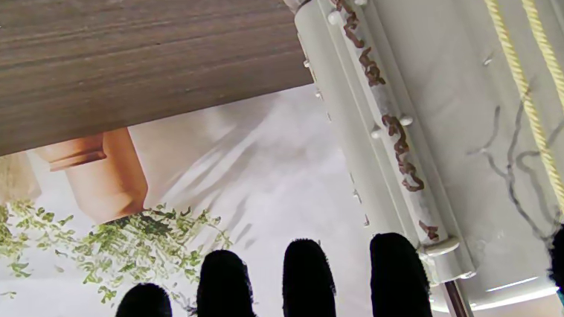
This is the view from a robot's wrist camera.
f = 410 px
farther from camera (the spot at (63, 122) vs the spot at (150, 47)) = the spot at (63, 122)
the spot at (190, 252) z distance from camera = 55.2 cm
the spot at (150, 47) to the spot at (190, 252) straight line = 27.3 cm
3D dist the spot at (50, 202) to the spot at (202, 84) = 24.9 cm
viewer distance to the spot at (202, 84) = 53.4 cm
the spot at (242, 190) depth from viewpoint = 59.1 cm
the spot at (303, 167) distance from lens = 60.4 cm
